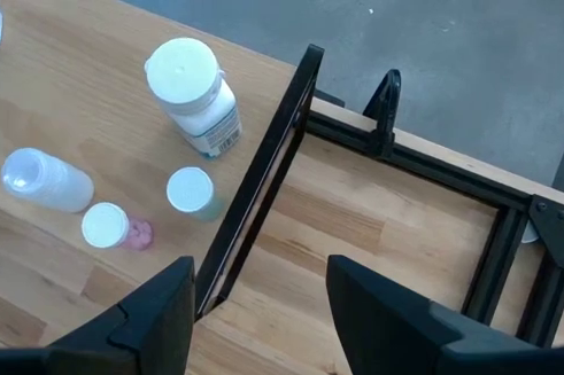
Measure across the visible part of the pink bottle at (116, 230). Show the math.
Actual span ≈ 2.3 cm
Opposite edges: (116, 246), (118, 206)
Apparent span = √((118 − 116)² + (246 − 206)²) = 40 px
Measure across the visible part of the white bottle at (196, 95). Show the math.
Actual span ≈ 3.6 cm
Opposite edges: (169, 114), (223, 78)
Apparent span = √((223 − 169)² + (114 − 78)²) = 65 px
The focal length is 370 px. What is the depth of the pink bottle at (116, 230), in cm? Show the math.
Depth = focal length × actual span ÷ apparent span = 370 × 2.3 ÷ 40 = 21.3 cm
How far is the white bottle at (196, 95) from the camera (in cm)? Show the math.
Depth = focal length × actual span ÷ apparent span = 370 × 3.6 ÷ 65 = 20.5 cm
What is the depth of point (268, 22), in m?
1.39
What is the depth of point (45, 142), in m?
0.30
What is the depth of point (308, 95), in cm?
28.4
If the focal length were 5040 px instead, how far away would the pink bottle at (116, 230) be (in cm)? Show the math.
Depth = focal length × actual span ÷ apparent span = 5040 × 2.3 ÷ 40 = 289.8 cm
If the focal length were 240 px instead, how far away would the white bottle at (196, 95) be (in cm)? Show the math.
Depth = focal length × actual span ÷ apparent span = 240 × 3.6 ÷ 65 = 13.3 cm
